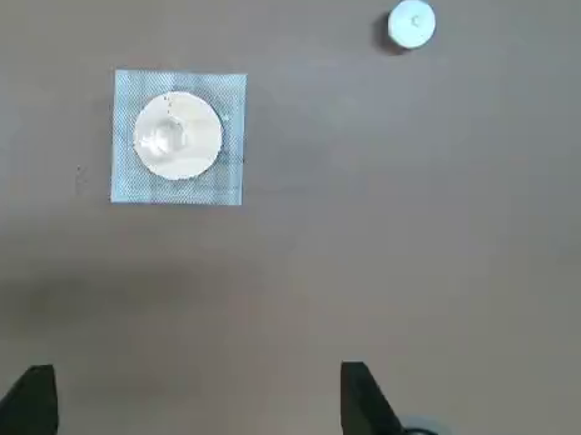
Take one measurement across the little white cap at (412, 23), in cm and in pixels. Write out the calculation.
Physical span: about 5.0 cm
Endpoints: (388, 23), (435, 23)
Span in the image = 435 - 388 = 47 px
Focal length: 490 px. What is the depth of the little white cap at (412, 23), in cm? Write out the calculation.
Depth = focal length * physical span / span in the image = 490 * 5.0 / 47 = 52.1 cm
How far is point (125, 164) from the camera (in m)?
0.465
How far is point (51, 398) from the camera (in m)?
0.135
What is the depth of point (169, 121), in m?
0.457
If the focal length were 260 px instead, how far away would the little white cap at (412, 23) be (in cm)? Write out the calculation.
Depth = focal length * physical span / span in the image = 260 * 5.0 / 47 = 27.7 cm
